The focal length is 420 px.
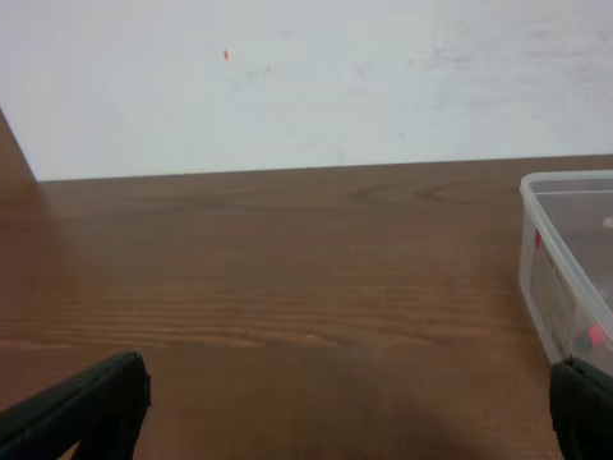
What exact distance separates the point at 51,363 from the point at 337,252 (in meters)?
0.262

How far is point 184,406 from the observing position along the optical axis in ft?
0.969

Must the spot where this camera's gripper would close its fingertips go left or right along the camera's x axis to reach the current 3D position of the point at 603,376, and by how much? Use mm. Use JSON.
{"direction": "right", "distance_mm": 48}

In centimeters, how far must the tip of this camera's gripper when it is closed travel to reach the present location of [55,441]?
5.5

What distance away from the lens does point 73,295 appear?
0.426 m

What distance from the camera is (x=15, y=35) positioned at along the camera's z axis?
59.7 centimetres

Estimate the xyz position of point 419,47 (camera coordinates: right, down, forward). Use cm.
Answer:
(14.5, -23.4, 51.8)

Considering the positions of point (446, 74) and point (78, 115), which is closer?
point (446, 74)

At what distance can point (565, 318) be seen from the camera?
23.7cm

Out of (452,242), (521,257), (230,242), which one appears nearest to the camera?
(521,257)

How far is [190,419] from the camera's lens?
0.285 meters

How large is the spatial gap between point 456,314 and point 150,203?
0.435 meters

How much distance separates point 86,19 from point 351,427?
1.956 ft

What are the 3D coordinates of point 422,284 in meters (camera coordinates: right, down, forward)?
(0.106, 0.049, 0.370)

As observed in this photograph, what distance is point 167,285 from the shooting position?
421 millimetres

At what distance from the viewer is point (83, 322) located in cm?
38.9

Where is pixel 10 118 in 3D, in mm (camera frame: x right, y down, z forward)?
(-436, -166, 661)

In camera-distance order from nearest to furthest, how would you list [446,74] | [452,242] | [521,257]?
[521,257]
[452,242]
[446,74]

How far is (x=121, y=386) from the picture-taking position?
0.296 ft

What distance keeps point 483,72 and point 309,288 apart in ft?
1.217

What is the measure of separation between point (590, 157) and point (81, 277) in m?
0.657

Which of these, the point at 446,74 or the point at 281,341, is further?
the point at 446,74

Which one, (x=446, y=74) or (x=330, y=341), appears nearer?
(x=330, y=341)

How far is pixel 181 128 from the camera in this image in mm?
630

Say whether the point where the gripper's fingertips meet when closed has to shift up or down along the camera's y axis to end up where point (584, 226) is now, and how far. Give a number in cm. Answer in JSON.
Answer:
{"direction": "up", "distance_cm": 3.7}

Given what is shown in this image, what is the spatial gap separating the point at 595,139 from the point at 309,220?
1.375 feet

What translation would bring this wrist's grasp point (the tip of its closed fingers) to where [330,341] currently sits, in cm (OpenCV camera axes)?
(1.0, 5.4, 23.2)
